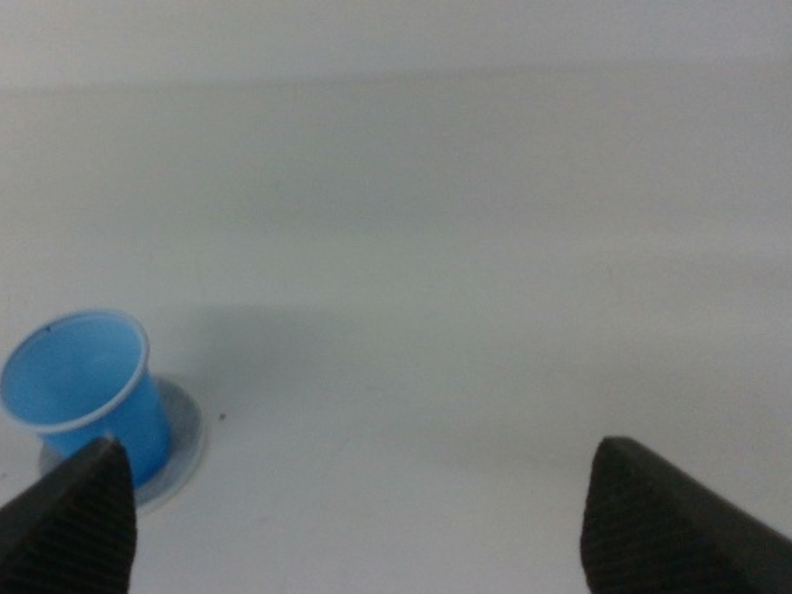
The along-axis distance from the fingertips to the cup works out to 23.7 cm.
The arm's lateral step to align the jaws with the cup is 12.5 cm to the left.
